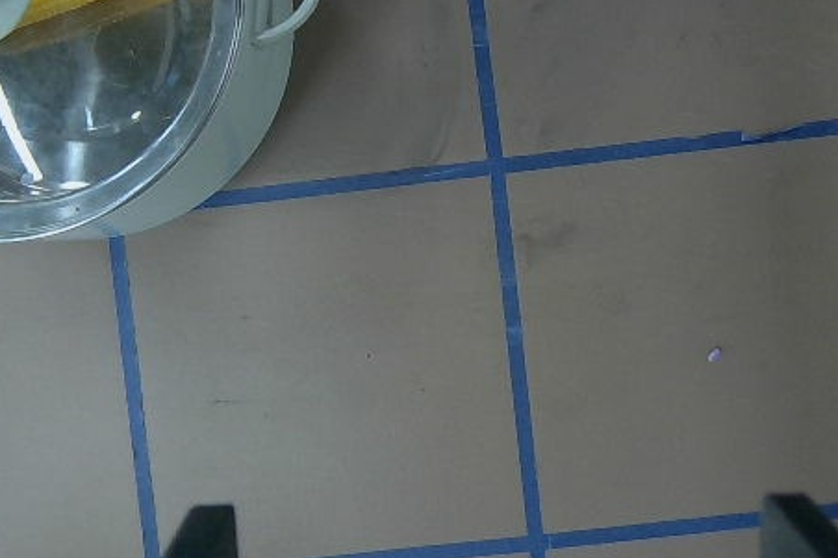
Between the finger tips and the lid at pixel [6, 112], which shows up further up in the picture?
The lid at pixel [6, 112].
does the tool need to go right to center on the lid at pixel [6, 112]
No.
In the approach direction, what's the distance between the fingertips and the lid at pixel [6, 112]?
13.2 inches.
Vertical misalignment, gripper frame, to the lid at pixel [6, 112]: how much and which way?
Up: 3.1 inches.
